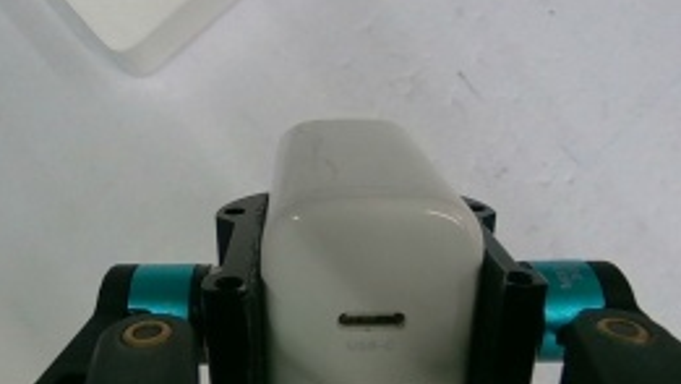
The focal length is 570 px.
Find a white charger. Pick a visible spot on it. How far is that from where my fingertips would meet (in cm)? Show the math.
Where the fingertips would meet: pixel (338, 286), depth ~ 11.2 cm
White charger: pixel (374, 236), depth ~ 8.2 cm
Forward = object depth - fingertip depth = 8.2 - 11.2 = -3.0 cm
Right of the fingertips ~ 0.3 cm
Down from the fingertips ~ -0.9 cm
Total distance = sqrt(forward**2 + right**2 + down**2) = sqrt((-3.0)**2 + 0.3**2 + (-0.9)**2) = 3.1 cm
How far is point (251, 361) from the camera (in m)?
0.09
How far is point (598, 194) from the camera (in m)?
0.24
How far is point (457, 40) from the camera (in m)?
0.24
